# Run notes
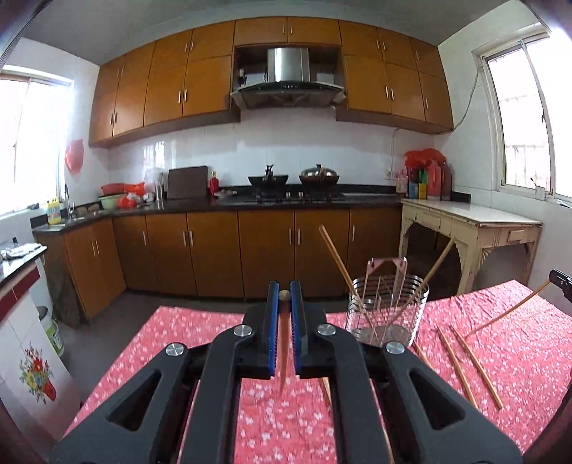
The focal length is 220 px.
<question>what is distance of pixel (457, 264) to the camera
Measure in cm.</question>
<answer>108</answer>
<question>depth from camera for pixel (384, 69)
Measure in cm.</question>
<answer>135</answer>
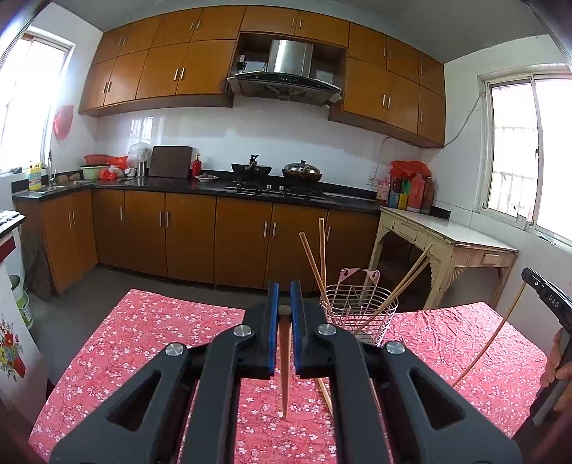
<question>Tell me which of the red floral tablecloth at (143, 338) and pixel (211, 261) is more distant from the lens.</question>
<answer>pixel (211, 261)</answer>
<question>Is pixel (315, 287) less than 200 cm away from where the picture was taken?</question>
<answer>Yes</answer>
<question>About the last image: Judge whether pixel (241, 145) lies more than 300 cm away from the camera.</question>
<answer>No</answer>
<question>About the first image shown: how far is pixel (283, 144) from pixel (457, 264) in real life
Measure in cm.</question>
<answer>168</answer>
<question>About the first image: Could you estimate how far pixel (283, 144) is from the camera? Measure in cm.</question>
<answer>188</answer>
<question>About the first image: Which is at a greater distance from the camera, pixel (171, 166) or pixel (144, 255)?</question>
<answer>pixel (171, 166)</answer>
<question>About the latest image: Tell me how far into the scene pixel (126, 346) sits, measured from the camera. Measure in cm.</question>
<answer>29</answer>
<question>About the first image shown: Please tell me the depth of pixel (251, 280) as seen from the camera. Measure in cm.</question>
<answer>158</answer>
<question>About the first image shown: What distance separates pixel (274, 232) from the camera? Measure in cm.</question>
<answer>148</answer>
